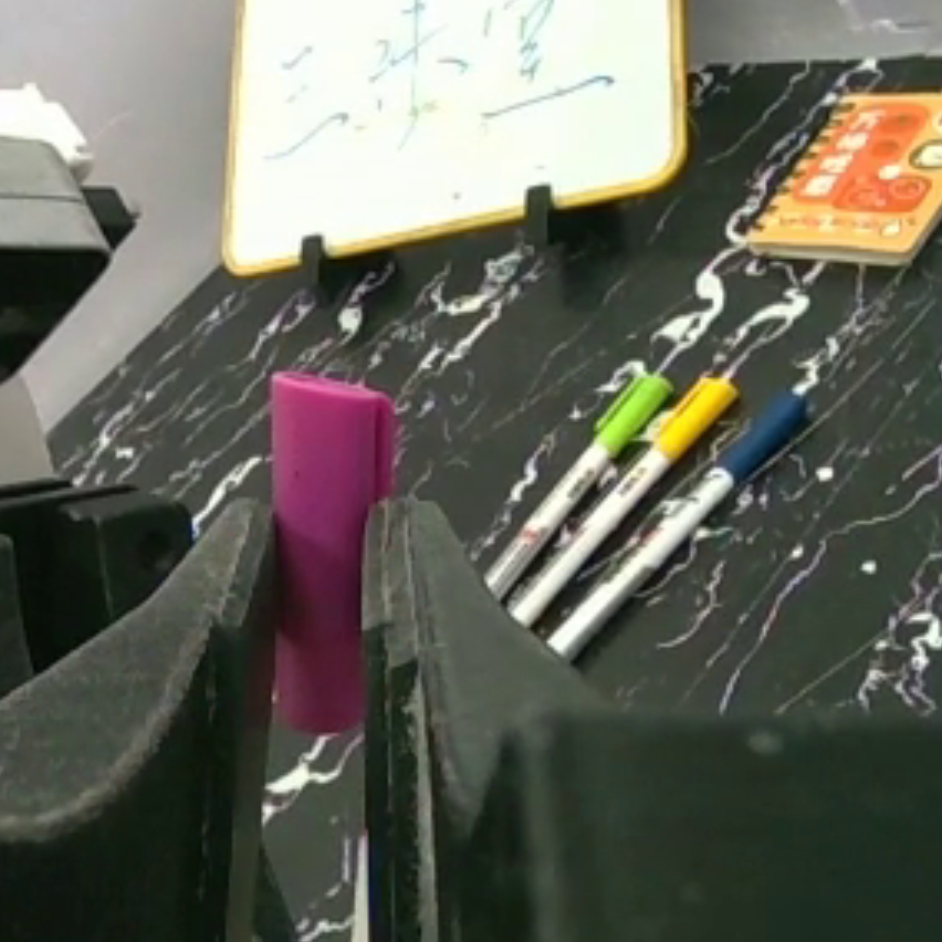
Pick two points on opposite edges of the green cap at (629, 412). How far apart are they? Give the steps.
Physical size ≈ 3.8 cm
Opposite edges: (599, 443), (662, 380)
Size in pixels = √((662 - 599)² + (443 - 380)²) = 89 px
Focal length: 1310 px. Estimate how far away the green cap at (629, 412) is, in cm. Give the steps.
Depth = focal length · physical size / size in pixels = 1310 · 3.8 / 89 = 55.9 cm
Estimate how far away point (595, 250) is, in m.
0.653
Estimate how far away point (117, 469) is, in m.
0.739
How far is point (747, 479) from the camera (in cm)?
48.5
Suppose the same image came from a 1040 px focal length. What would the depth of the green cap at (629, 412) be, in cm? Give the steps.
Depth = focal length · physical size / size in pixels = 1040 · 3.8 / 89 = 44.4 cm
